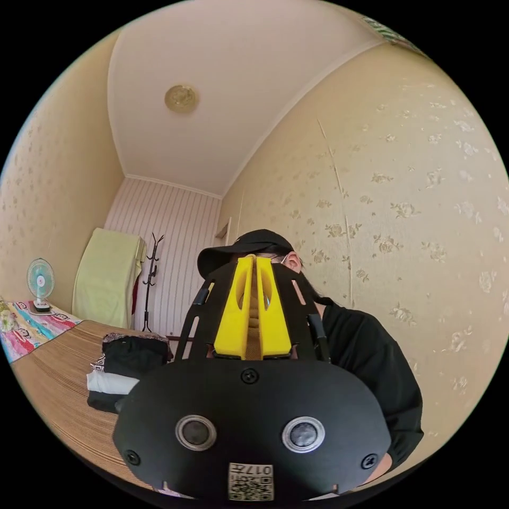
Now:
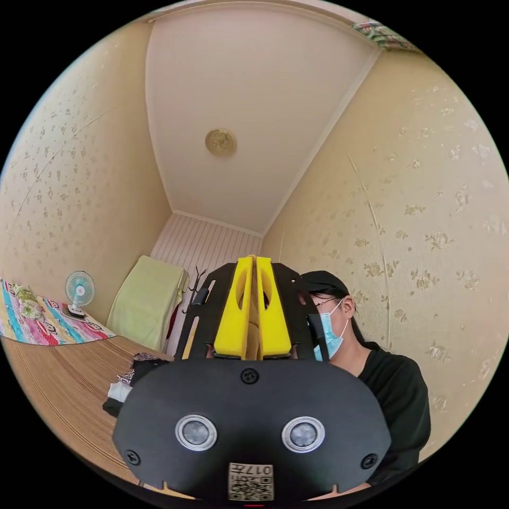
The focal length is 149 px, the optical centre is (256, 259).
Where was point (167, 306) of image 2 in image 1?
[127, 278]
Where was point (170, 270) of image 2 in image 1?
[126, 240]
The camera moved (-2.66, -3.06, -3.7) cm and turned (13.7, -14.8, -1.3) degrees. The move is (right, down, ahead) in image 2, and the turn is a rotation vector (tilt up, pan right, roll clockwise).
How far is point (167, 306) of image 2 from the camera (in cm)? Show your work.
Match in image 1: (127, 278)
Lens distortion: too large to triangulate
Estimated depth: about 201.0 cm
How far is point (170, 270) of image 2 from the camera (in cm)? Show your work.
Match in image 1: (126, 240)
Lens distortion: too large to triangulate
Estimated depth: about 232.8 cm
